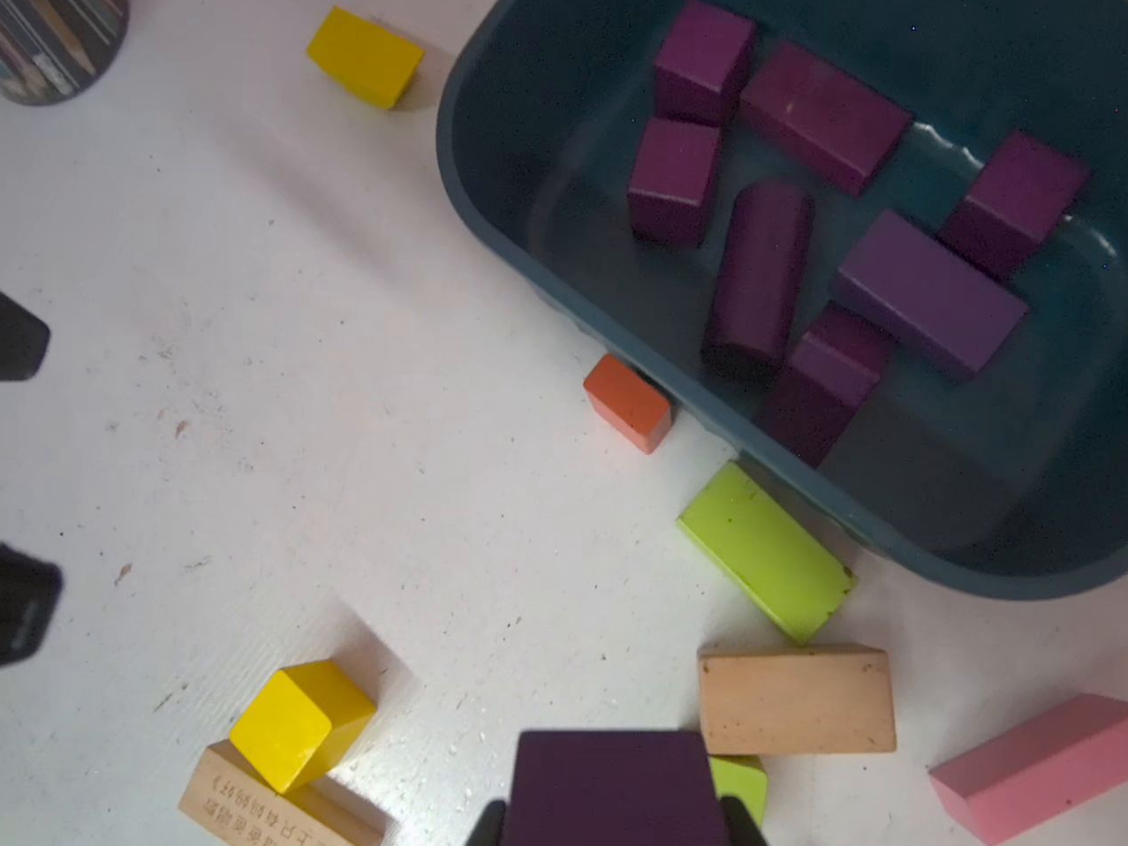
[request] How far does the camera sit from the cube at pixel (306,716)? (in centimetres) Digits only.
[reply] 20.7
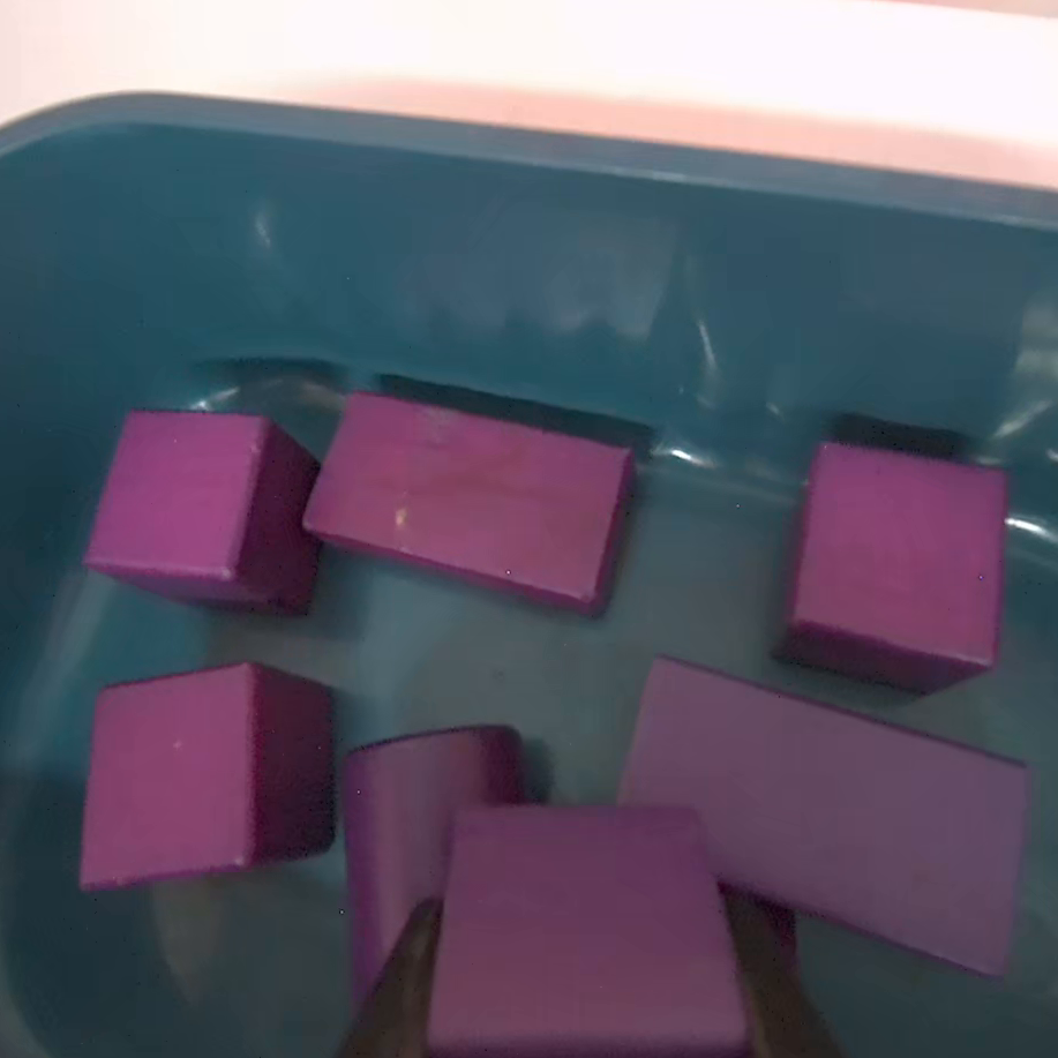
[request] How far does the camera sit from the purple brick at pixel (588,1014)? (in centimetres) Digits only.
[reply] 7.4
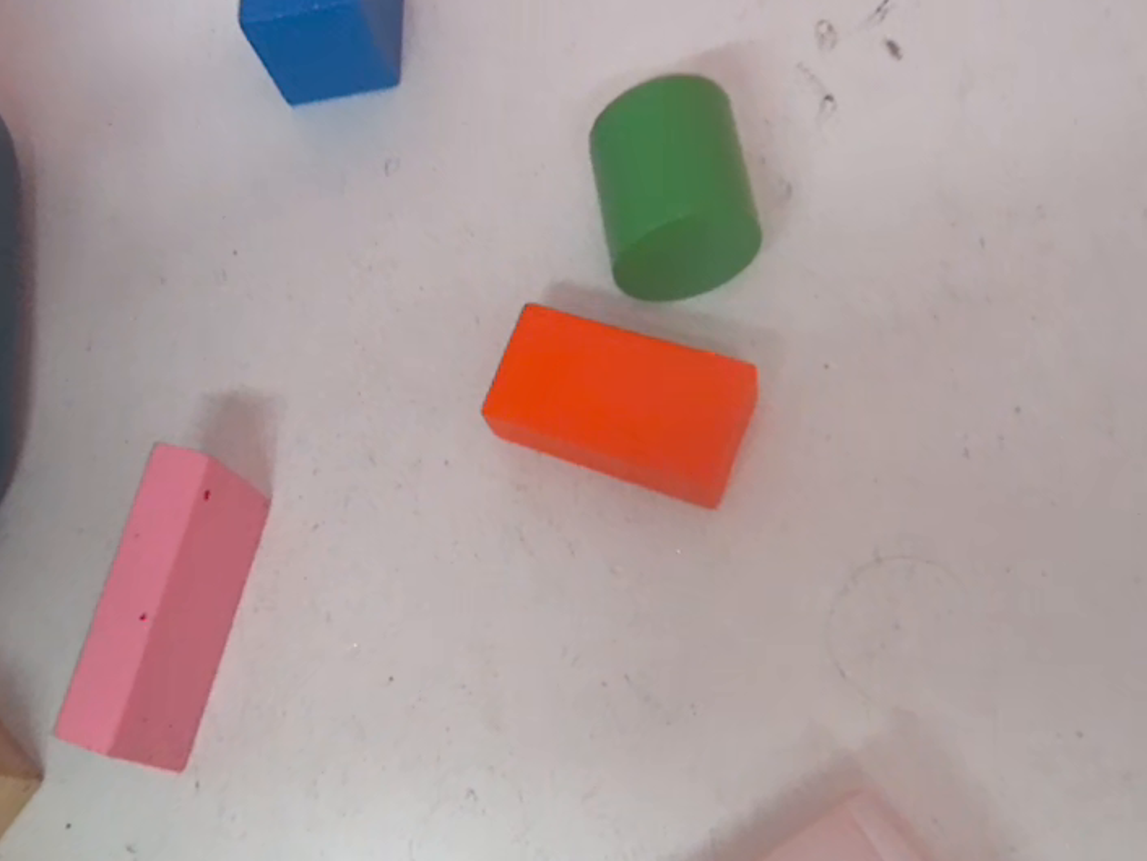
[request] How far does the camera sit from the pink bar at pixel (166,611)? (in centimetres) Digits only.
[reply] 22.5
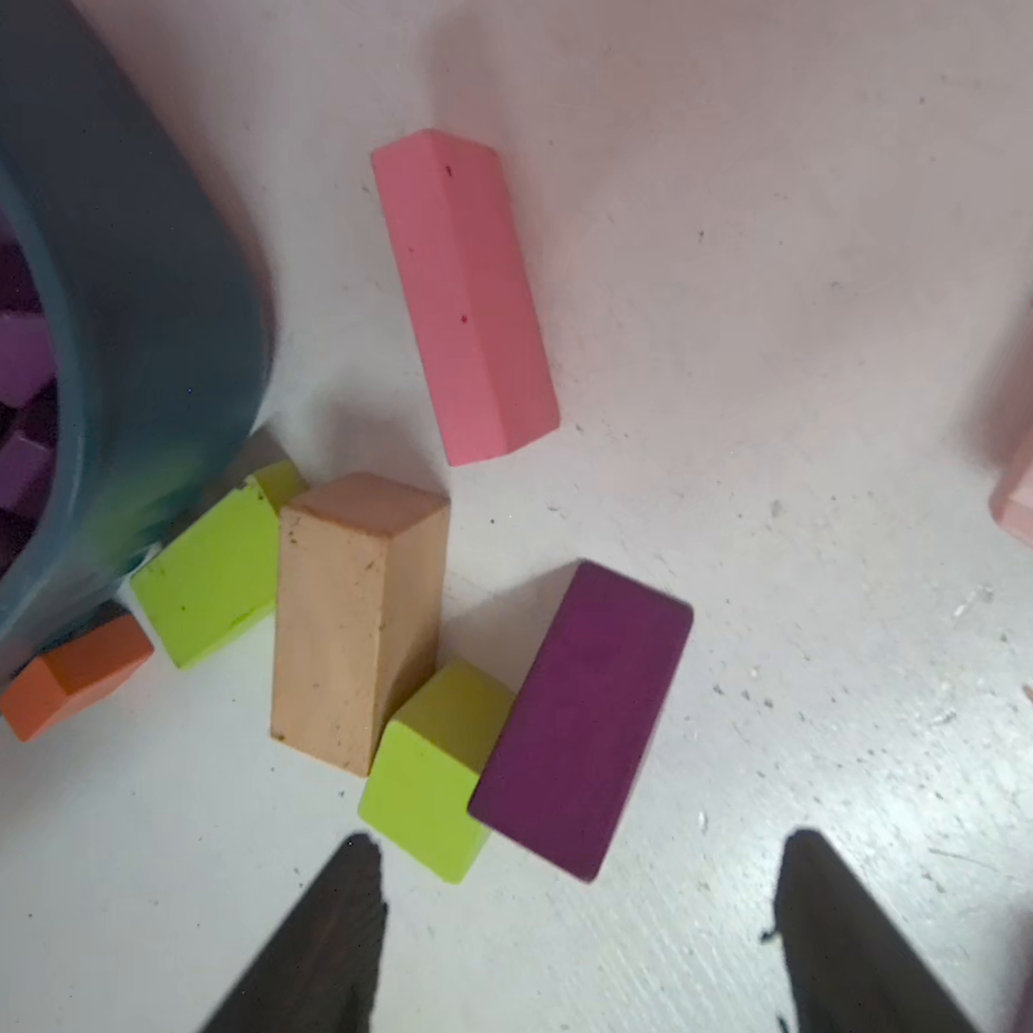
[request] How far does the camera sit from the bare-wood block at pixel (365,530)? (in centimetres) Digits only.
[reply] 16.6
